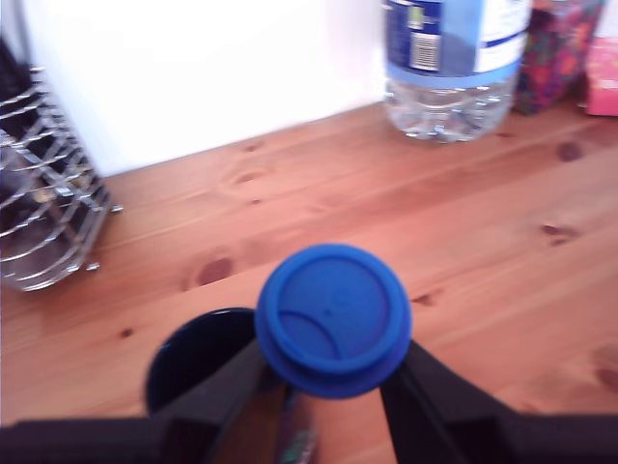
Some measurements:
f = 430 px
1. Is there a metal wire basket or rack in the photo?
Yes, there is.
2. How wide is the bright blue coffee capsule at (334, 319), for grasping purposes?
Close to 1.4 inches.
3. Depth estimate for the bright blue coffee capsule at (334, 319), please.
Maybe 3.8 inches.
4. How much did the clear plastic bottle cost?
The photo can't tell us what the bottle cost.
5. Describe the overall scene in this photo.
A gripper's dark fingers hold a round blue object above a wooden surface, with a dark, round-rimmed container just below. A clear plastic bottle with a blue and white label stands at the back near colourful items, and a metal wire rack sits on the left.
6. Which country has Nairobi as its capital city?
Nairobi is the capital of Kenya.
